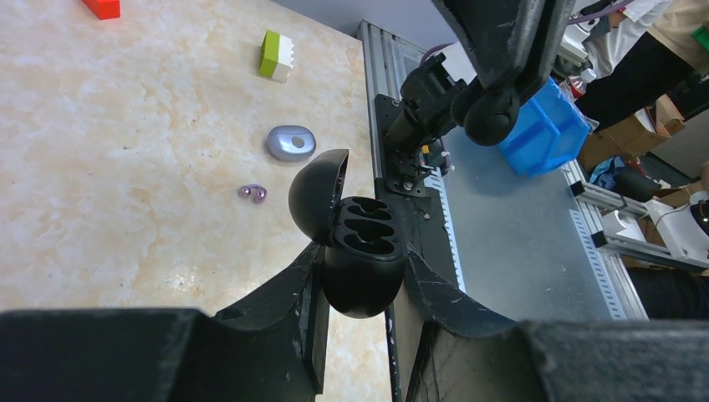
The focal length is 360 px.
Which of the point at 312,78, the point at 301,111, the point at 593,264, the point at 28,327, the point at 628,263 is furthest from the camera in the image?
the point at 628,263

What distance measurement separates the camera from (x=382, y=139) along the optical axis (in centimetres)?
56.7

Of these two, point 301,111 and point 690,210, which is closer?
point 301,111

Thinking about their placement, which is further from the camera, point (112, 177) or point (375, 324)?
point (375, 324)

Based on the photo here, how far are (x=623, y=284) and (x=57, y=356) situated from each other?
34.84 inches

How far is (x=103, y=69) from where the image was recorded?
40.6 cm

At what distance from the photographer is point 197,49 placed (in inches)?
19.18

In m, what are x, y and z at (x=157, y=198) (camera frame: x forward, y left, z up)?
(0.364, 0.206, 0.002)

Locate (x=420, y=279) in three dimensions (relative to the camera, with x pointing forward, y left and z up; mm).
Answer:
(97, -16, -21)

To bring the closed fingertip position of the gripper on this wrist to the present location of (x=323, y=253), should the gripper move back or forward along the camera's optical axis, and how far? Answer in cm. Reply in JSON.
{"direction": "back", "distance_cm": 2.9}

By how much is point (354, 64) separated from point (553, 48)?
580mm

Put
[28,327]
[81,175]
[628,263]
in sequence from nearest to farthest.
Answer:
[28,327]
[81,175]
[628,263]

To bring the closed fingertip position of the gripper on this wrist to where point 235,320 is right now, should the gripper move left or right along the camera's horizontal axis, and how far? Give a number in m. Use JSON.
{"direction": "left", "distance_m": 0.024}

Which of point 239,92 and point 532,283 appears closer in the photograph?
point 239,92

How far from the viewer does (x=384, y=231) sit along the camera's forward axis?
0.119 m

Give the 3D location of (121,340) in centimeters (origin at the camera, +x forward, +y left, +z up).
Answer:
(3.3, 2.2, -1.3)

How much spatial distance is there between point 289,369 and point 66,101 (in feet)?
1.448

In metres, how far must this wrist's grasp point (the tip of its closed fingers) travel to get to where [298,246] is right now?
0.277

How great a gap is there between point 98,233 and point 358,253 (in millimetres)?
328

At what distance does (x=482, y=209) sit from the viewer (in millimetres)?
612

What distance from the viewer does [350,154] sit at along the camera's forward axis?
0.530 meters

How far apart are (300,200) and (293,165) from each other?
371 millimetres

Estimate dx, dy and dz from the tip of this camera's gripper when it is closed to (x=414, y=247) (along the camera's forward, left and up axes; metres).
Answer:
(0.346, -0.074, -0.044)

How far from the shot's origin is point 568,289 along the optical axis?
614 millimetres

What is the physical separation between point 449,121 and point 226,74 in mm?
311

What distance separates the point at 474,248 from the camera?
0.552 meters

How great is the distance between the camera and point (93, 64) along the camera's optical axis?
1.324 feet
